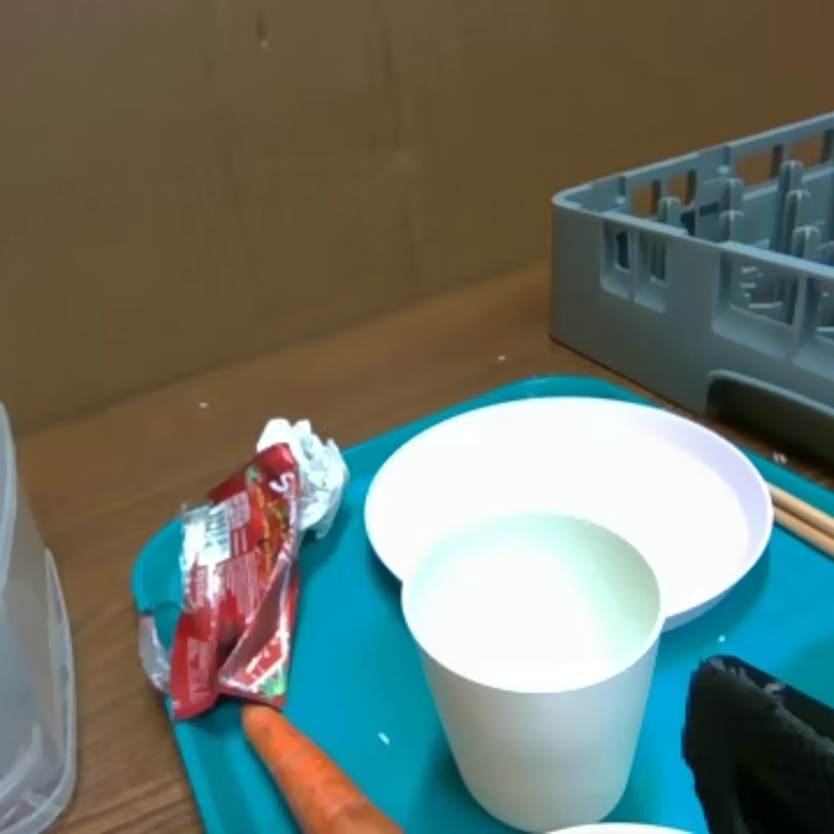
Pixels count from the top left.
Which way the teal tray seen at x=795, y=622 moves to reach the red wrapper seen at x=239, y=554, left or right in the image: left.
In camera directions, the teal tray seen at x=795, y=622 must be moved to the orange carrot stick seen at x=290, y=754 by 0.203 metres to the left, 0.040 metres down and 0.028 metres back.
Sliding the orange carrot stick seen at x=290, y=754 over to the red wrapper seen at x=239, y=554 would move it in the image in this vertical direction: up.
